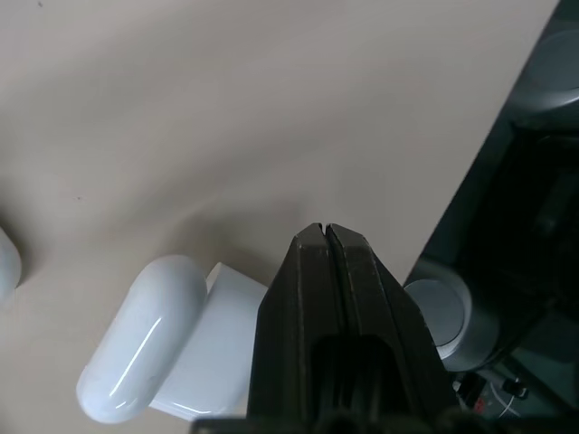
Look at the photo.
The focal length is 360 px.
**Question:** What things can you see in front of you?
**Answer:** A glossy white rounded object, a white boxy object, part of another white object, a pale surface, a grey round-ended part and some wires

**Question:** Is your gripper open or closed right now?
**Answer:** Closed

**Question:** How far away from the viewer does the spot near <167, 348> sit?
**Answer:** The depth of the spot near <167, 348> is 0.088 m.

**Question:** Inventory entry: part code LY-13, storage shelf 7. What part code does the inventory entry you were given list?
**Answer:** LY-13

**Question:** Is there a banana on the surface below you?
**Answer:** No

